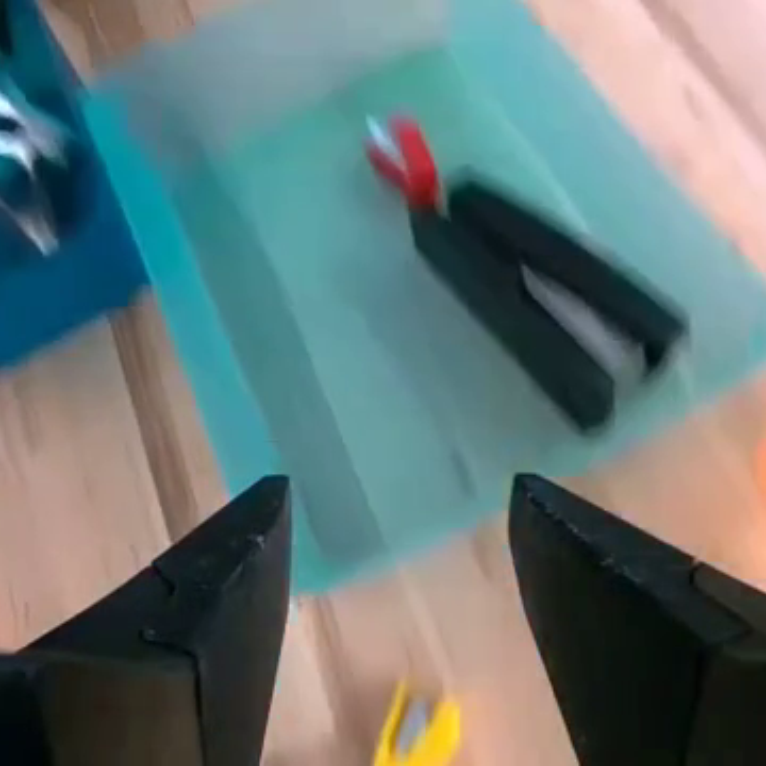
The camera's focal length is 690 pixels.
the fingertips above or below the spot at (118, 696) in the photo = above
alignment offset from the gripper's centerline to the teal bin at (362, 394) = left by 2 millimetres / down by 58 millimetres
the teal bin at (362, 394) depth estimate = 310 millimetres
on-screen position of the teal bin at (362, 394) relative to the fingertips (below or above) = above
